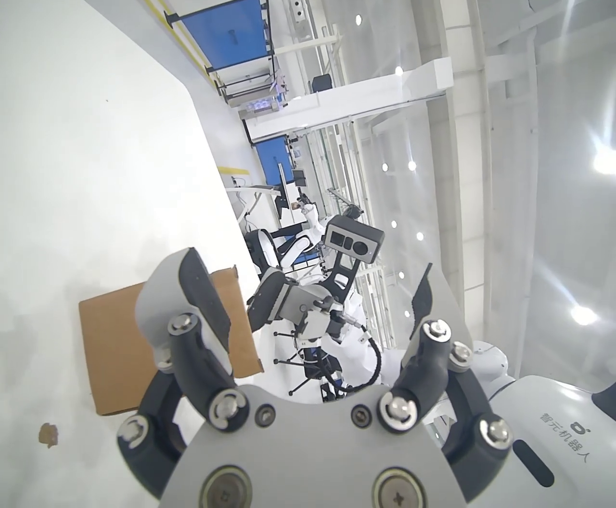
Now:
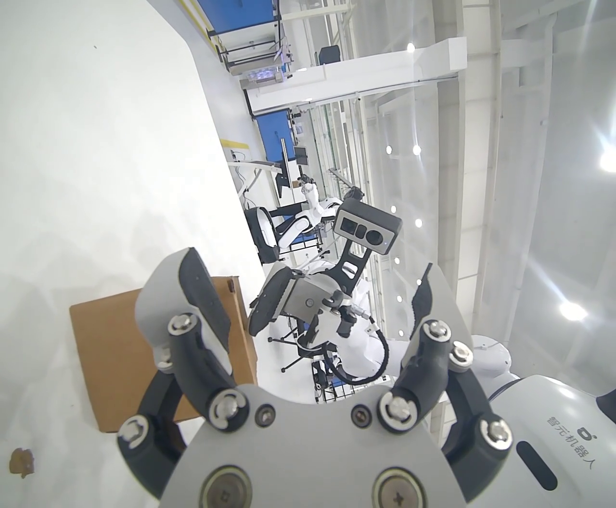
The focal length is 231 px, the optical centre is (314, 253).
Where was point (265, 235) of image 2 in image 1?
[267, 256]
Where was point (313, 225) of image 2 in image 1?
[313, 243]
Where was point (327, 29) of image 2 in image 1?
[318, 59]
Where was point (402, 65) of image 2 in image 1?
[391, 88]
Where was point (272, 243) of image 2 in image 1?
[274, 263]
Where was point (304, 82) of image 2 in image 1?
[299, 110]
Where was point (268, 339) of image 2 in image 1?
[274, 361]
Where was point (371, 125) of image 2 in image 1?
[366, 145]
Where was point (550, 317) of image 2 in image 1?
[563, 323]
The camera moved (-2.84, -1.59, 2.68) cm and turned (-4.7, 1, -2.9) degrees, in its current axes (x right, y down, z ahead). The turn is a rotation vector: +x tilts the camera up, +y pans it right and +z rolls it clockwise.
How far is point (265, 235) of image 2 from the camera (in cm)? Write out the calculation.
In image 1: (267, 256)
Lens distortion: small
Without the rotation = (267, 256) rotated by (4.7, -1, 2.9) degrees = (263, 235)
Shift in x = 263 - 265 = -2 px, too small to triangulate
Depth by eye ~ 268.4 cm
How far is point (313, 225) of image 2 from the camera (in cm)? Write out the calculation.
In image 1: (313, 243)
Lens distortion: small
Without the rotation = (313, 243) rotated by (4.7, -1, 2.9) degrees = (310, 224)
Shift in x = 310 - 313 = -3 px, too small to triangulate
Depth by eye ~ 287.4 cm
